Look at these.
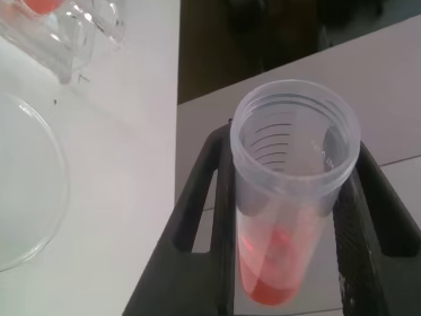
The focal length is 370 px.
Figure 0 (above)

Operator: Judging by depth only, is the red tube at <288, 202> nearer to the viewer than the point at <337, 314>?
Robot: Yes
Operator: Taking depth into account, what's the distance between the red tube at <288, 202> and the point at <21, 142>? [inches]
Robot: 9.9 in
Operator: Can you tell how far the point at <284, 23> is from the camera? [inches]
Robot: 131.2 in
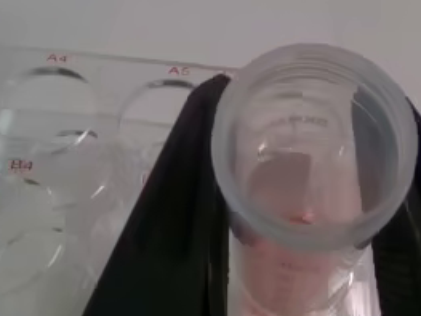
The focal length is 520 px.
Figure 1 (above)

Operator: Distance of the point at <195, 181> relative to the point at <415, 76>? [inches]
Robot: 7.4 in
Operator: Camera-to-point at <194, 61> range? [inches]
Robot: 9.7 in
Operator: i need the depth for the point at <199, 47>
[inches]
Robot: 9.8 in
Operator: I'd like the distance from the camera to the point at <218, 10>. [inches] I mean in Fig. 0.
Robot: 123.5 in
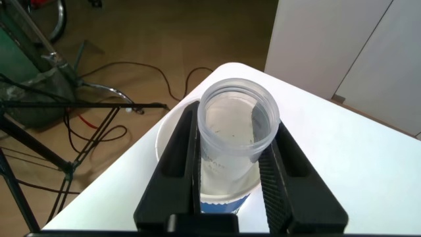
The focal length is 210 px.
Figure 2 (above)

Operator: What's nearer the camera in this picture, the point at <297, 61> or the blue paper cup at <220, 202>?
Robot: The blue paper cup at <220, 202>
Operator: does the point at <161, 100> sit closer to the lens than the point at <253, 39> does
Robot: Yes
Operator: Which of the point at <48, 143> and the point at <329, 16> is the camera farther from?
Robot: The point at <48, 143>
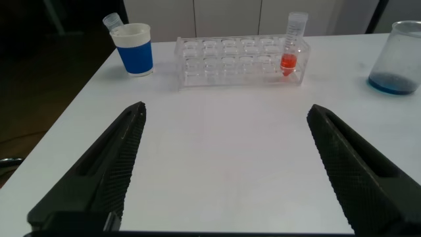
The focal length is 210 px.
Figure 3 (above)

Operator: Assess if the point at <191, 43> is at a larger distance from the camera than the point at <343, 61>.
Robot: No
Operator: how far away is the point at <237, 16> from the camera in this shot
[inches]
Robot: 51.1 in
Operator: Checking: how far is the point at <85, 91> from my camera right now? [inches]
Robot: 16.6 in
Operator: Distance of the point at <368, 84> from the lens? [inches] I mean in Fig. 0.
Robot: 43.2 in
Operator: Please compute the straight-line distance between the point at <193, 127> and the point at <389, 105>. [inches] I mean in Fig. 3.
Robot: 13.0 in
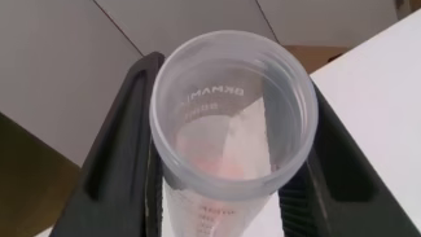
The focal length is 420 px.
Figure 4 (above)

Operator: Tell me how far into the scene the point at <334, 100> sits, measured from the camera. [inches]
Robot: 16.6 in
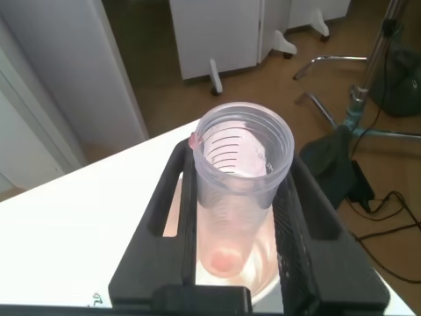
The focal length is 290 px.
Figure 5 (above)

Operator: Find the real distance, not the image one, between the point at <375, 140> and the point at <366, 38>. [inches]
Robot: 32.1 in
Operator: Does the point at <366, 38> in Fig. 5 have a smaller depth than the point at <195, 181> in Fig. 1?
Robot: No
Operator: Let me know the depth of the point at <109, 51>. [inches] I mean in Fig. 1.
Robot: 9.7 in
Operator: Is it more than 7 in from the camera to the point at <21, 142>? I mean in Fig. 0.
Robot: Yes
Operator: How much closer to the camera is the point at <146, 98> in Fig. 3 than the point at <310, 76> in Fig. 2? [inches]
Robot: 26.0 in
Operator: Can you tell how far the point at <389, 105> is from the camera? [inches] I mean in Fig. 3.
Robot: 13.9 in
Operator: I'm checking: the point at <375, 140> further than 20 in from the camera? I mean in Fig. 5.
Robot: Yes
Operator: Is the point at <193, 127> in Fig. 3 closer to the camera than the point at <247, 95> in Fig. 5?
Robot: Yes
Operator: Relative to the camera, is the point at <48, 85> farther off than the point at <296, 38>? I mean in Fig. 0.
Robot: No
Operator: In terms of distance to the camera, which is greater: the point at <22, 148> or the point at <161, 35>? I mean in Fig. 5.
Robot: The point at <161, 35>
